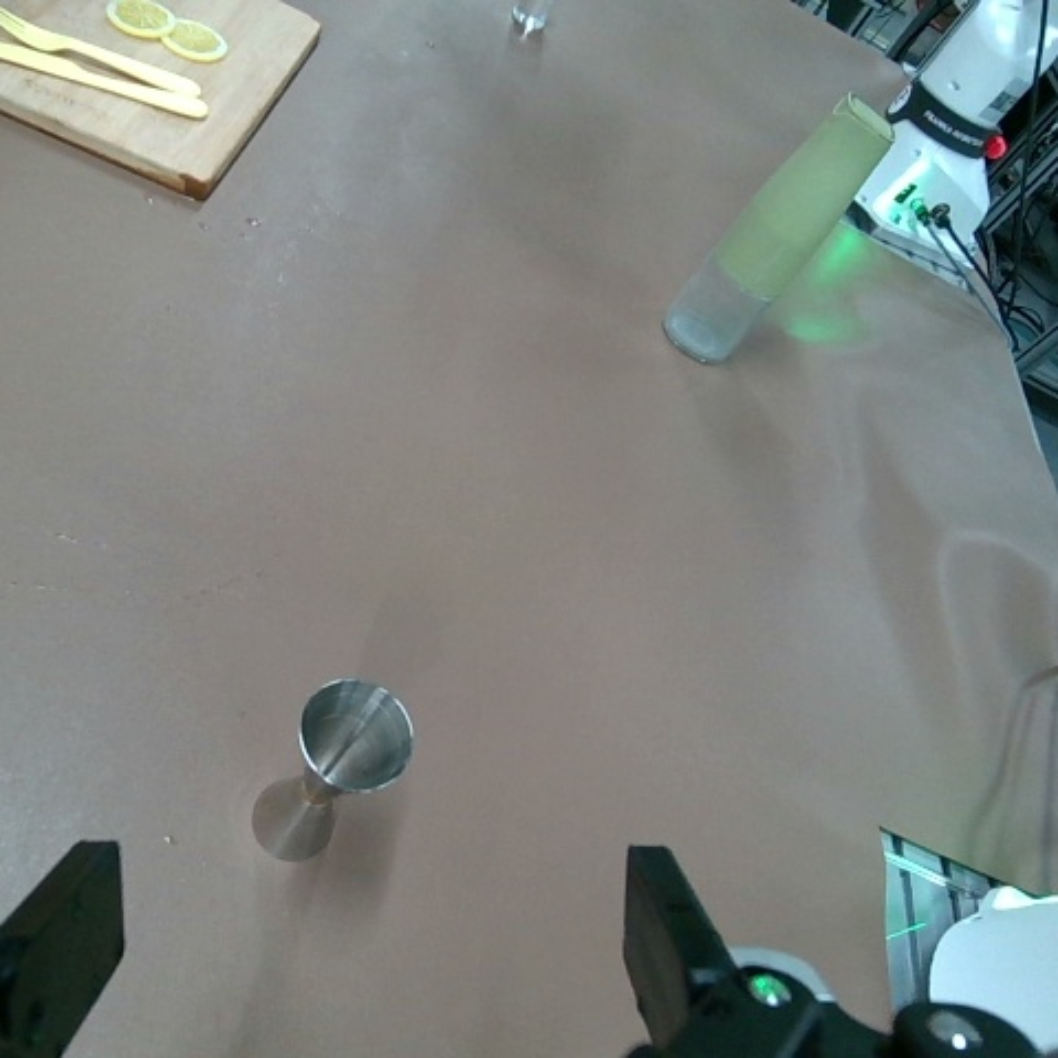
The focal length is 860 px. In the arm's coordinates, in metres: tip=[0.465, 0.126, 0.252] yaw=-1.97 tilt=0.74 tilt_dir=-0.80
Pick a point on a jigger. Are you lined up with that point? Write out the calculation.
Jigger: pixel (338, 761)
Where the gripper would land if lowered vertically: (211, 994)
Gap right in the picture ≈ 0.032 m
Gap up in the picture ≈ 0.081 m
Picture right, in the arm's axes = (cos(yaw), sin(yaw)) = (cos(-1.97), sin(-1.97)) = (-0.389, -0.921)
Picture up, in the arm's axes = (-sin(yaw), cos(yaw)) = (0.921, -0.389)
Move = gap right · picture right + gap up · picture up = 0.032 · (-0.389, -0.921) + 0.081 · (0.921, -0.389) = (0.062, -0.061) m
Target = tip + move = (0.465, 0.126) + (0.062, -0.061) = (0.527, 0.065) m
Distance to move = √(0.062² + (-0.061)²) = 0.087 m
Lined up (within 0.02 m)? 0.087 ≥ 0.02, so no
